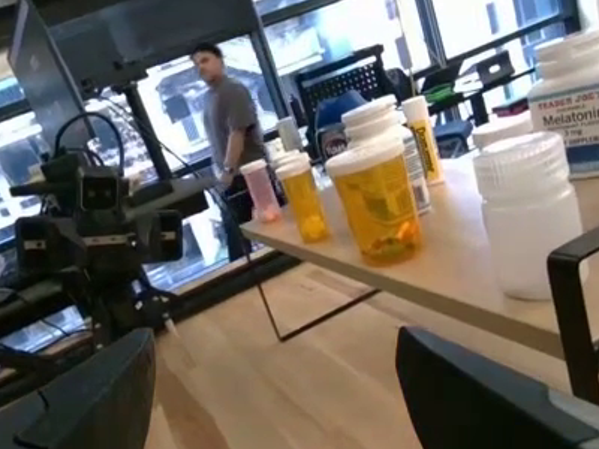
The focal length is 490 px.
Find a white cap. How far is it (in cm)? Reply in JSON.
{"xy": [505, 127], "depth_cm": 23.0}
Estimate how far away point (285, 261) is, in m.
0.810
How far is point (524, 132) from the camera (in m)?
0.233
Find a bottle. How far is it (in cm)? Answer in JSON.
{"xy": [532, 211], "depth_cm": 18.4}
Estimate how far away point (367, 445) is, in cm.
37.0
